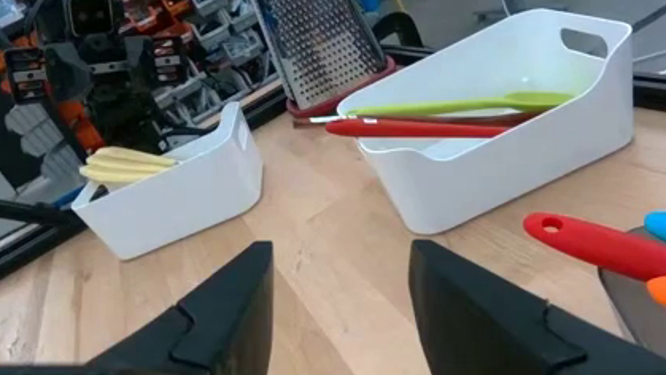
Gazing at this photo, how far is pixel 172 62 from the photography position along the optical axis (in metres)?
0.568

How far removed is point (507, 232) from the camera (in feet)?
1.182

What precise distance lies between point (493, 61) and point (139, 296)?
398 millimetres

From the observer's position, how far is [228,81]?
2445 mm

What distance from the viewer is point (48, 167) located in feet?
9.394

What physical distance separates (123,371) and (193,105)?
245.3cm

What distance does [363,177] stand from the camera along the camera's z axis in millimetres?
507

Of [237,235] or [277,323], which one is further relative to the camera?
[237,235]

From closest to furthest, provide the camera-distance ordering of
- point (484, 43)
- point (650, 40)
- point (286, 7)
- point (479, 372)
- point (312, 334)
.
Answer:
1. point (479, 372)
2. point (312, 334)
3. point (484, 43)
4. point (286, 7)
5. point (650, 40)

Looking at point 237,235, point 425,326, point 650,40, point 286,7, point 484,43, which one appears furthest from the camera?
point 650,40

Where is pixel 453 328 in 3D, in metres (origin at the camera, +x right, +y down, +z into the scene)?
(0.019, 0.023, 0.085)

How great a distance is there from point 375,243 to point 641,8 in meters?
2.836

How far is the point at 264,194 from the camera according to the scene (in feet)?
1.839

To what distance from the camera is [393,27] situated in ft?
2.609

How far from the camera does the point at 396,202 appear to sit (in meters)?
0.391

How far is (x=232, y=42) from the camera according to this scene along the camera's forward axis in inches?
91.57

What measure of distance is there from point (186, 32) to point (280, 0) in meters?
1.801

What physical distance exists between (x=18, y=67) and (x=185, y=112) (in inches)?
75.62

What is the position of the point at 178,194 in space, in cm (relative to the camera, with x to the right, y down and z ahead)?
(-15.8, 0.7, 51.2)

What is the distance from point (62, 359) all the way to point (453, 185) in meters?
0.374

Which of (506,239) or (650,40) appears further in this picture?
(650,40)

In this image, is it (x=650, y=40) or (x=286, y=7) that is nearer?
(x=286, y=7)

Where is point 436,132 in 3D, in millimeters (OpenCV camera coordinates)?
(74, -40, 381)
